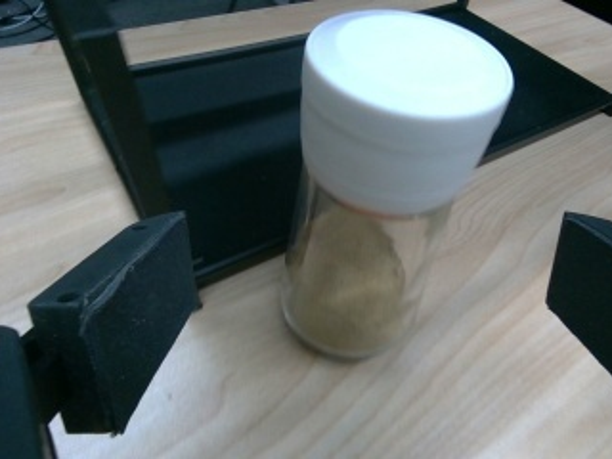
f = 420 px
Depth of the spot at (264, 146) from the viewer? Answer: 267mm
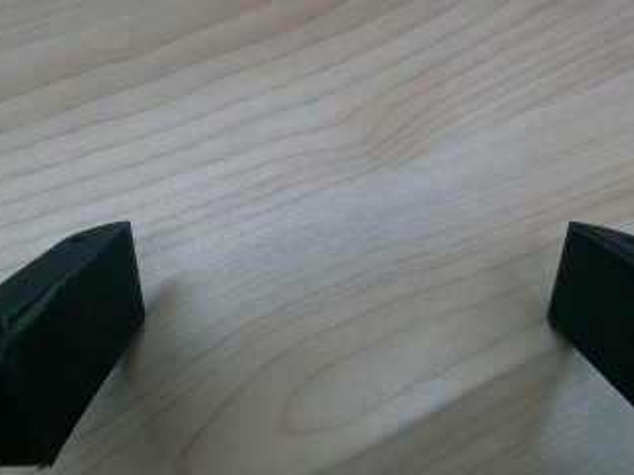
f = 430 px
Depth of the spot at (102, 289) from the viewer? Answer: 75mm
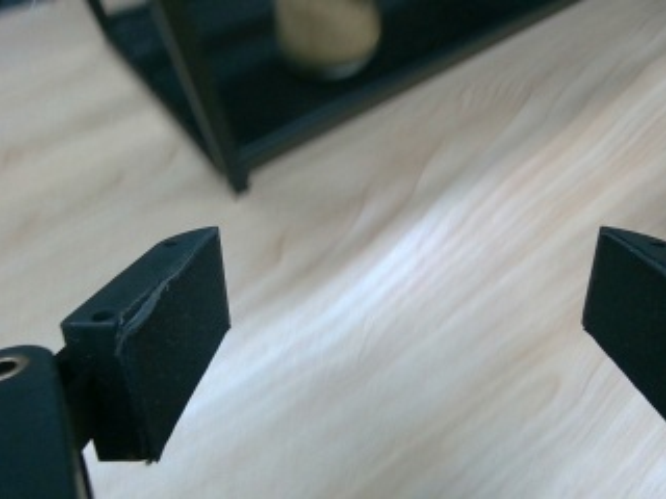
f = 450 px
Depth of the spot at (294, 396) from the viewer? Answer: 175mm
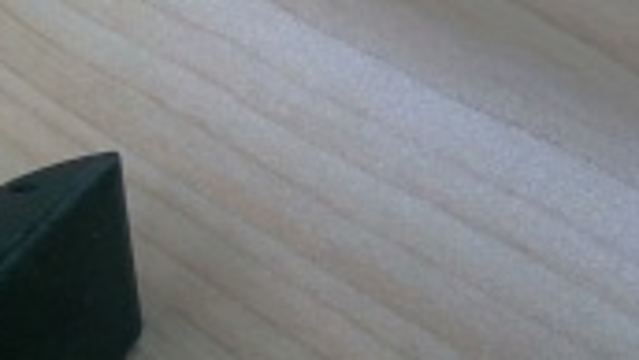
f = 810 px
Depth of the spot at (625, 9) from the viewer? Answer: 153mm
